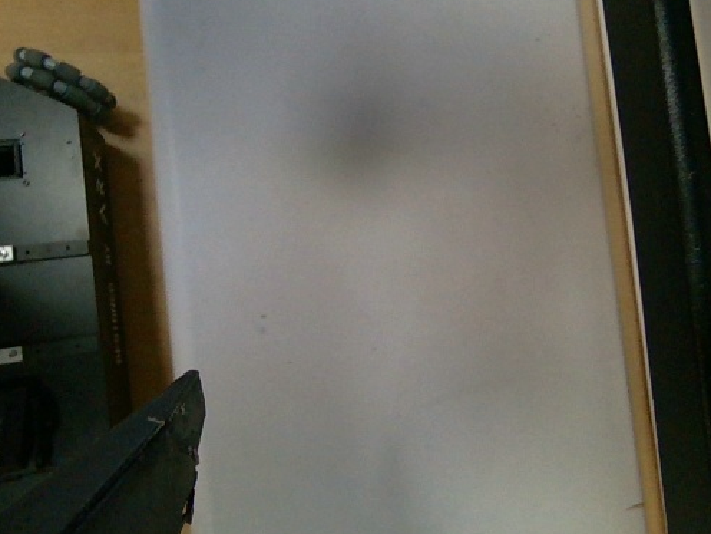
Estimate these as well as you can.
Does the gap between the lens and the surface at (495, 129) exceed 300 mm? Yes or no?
No.
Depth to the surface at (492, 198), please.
The surface at (492, 198) is at a depth of 246 mm.
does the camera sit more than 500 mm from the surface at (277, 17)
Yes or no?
No.
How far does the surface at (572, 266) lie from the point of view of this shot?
The range from the camera to the surface at (572, 266) is 247 mm.
